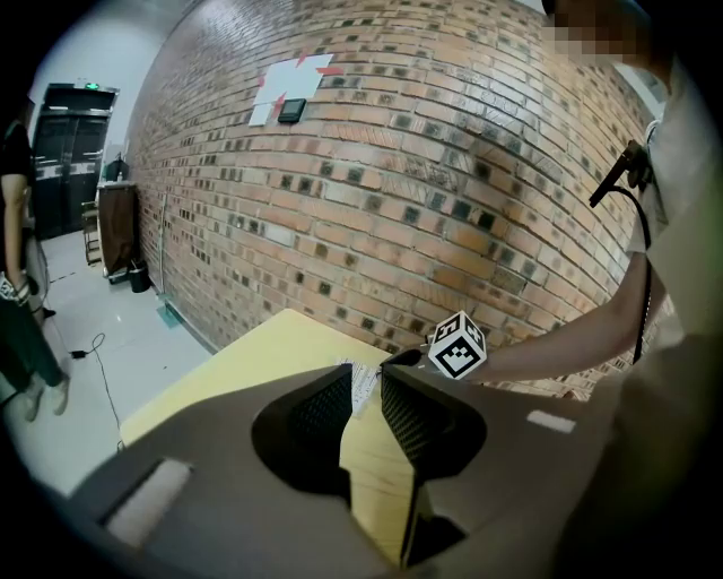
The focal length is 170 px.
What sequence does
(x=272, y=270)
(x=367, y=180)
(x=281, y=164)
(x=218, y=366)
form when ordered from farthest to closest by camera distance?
(x=272, y=270) → (x=281, y=164) → (x=367, y=180) → (x=218, y=366)

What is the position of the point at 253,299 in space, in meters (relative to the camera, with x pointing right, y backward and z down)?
(-0.478, -0.667, 0.059)

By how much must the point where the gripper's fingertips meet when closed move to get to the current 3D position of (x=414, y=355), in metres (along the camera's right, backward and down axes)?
(0.095, -0.209, 0.087)

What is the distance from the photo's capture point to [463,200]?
381 millimetres

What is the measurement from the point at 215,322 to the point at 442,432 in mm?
1224

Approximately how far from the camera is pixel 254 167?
485mm

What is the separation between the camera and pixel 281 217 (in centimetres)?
51.9

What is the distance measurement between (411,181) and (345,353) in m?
0.534

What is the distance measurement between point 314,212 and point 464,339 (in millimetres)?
503

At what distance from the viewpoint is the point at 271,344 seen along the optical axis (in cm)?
44.0

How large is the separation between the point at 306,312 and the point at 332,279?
17.7 centimetres

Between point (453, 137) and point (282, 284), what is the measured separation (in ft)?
2.348

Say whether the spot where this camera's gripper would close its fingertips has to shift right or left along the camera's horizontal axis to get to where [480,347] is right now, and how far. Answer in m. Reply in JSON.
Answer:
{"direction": "right", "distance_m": 0.166}

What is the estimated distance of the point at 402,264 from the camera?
1.554 ft

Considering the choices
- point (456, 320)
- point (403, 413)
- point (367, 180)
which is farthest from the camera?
point (367, 180)

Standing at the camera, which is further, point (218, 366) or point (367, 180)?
point (367, 180)

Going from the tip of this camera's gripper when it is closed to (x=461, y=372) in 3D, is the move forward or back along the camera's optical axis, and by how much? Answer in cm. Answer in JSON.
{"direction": "forward", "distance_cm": 11.0}

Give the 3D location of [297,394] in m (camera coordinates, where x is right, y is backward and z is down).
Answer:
(-0.028, -0.062, 0.046)

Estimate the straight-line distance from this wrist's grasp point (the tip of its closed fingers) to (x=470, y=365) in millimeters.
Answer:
197

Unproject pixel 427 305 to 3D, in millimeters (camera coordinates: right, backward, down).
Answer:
(196, -492, 61)

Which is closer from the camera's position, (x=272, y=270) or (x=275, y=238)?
(x=275, y=238)

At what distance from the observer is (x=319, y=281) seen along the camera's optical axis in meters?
0.557

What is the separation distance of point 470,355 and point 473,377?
0.072m

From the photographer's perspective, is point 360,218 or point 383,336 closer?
point 360,218

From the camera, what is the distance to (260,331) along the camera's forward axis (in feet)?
1.520

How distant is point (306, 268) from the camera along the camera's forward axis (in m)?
0.555

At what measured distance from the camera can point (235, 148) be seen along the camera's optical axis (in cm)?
47.4
